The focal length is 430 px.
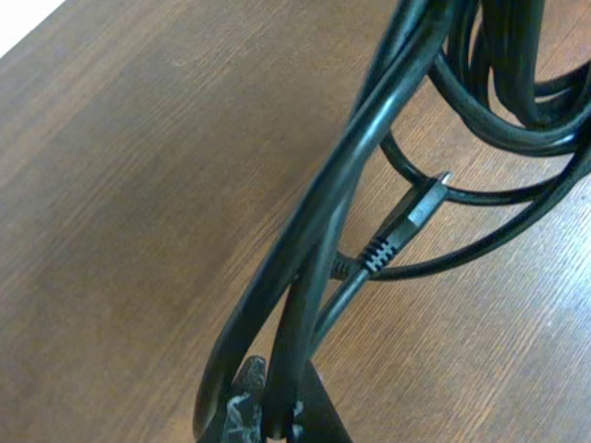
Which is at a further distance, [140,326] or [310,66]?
[310,66]

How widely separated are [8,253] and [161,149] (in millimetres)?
164

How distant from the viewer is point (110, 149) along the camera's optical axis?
1.323 feet

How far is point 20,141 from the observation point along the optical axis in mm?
422

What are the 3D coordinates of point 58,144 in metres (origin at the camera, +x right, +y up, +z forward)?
(-0.233, 0.076, 0.414)

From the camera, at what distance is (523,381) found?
0.281 meters

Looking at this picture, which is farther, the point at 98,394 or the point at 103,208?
the point at 103,208

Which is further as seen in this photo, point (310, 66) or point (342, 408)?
point (310, 66)

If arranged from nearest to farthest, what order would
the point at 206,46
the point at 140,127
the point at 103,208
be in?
the point at 103,208 < the point at 140,127 < the point at 206,46

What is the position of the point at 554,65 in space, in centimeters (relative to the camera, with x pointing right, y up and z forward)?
(22.4, 13.5, 37.5)

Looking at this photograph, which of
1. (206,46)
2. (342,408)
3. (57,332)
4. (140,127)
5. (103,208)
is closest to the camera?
(342,408)

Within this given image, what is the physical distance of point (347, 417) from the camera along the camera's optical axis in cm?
28.6

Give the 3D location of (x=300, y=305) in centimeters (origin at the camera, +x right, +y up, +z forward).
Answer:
(0.1, -1.6, 8.2)

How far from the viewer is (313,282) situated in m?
0.082

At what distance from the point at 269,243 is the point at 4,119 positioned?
0.323 meters

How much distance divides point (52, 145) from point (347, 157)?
1.386 feet

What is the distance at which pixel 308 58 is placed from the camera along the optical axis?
0.414m

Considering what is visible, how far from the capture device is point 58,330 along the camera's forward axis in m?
0.337

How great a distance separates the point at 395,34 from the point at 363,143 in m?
0.024

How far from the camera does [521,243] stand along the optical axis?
1.043 feet

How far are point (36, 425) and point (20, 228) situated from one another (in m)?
0.172

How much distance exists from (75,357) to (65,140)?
0.214m

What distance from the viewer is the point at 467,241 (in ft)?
1.057
